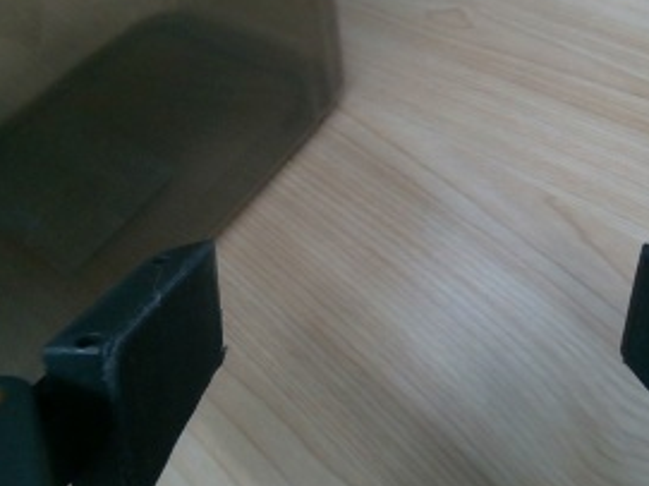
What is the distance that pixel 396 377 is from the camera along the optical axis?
0.442ft

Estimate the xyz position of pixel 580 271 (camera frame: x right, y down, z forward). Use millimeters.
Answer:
(71, 8, 138)

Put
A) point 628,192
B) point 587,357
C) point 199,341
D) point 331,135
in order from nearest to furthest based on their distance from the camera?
point 199,341, point 587,357, point 628,192, point 331,135

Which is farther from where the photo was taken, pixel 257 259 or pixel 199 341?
pixel 257 259

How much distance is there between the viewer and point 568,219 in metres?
0.147

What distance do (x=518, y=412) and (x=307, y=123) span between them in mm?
119

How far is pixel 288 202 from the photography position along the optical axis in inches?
6.83

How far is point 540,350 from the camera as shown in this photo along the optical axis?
129 mm

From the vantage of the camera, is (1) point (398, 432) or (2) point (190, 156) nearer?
(1) point (398, 432)

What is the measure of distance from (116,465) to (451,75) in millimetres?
167

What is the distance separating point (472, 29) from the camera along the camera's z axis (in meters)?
0.199

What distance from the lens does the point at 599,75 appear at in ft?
0.568

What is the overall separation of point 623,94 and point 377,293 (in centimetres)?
10.8

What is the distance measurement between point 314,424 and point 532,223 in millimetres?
84

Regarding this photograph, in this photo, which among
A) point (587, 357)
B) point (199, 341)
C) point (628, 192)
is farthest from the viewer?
point (628, 192)

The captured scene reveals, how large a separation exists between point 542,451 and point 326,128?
4.91 inches

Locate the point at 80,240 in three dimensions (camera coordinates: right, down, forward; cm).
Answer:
(-6.9, -0.1, 15.4)

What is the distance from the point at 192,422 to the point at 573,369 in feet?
0.327

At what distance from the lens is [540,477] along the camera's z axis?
0.115 m

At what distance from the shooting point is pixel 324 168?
178 mm

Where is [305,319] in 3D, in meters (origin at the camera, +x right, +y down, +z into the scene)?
(-0.005, 0.022, 0.149)

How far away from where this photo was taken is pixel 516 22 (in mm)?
196

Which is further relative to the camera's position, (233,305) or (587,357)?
(233,305)
